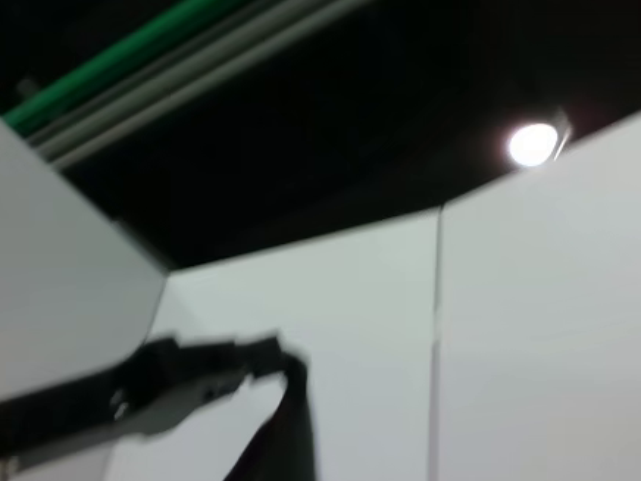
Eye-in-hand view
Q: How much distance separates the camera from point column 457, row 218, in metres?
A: I'd say 1.000 metres.
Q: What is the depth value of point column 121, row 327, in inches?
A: Estimated at 42.0 inches.
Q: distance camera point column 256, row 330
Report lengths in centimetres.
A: Roughly 101.9 centimetres.
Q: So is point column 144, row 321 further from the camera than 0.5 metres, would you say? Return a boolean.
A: True
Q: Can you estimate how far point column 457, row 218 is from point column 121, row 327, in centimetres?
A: I get 42.0 centimetres.
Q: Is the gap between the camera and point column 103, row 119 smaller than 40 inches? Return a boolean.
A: False
